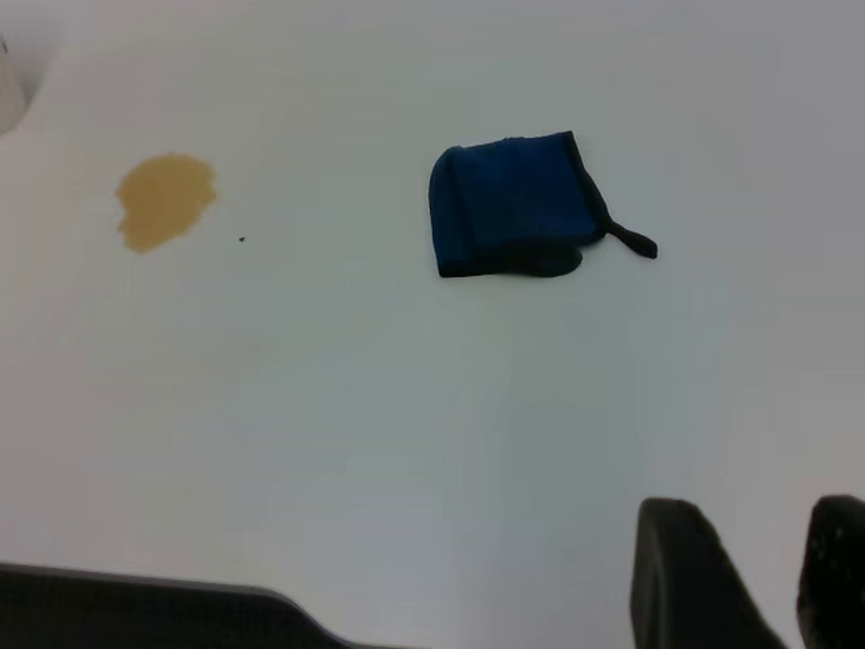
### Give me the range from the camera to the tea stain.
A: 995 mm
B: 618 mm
B

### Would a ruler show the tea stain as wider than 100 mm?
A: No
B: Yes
A

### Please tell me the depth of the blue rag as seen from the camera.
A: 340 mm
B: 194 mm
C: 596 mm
C

